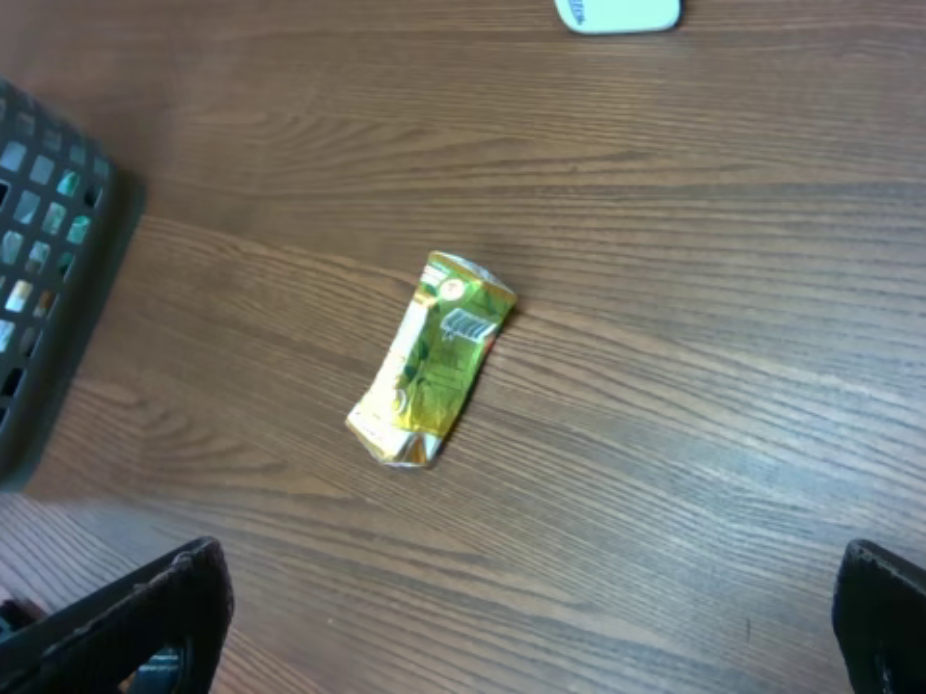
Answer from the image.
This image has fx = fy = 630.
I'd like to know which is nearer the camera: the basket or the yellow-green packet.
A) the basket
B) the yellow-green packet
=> B
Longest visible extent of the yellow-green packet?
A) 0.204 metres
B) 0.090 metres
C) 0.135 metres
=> C
